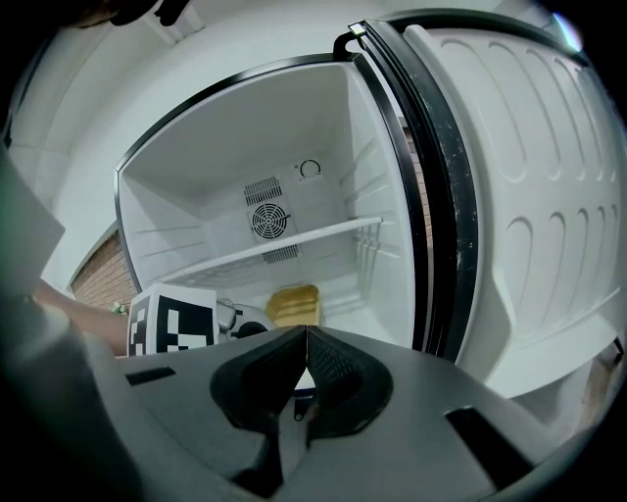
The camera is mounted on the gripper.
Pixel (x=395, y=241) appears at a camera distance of 15.9 cm.
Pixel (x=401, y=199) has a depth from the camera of 13.4 cm.
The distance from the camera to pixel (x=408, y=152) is 11.7 cm.
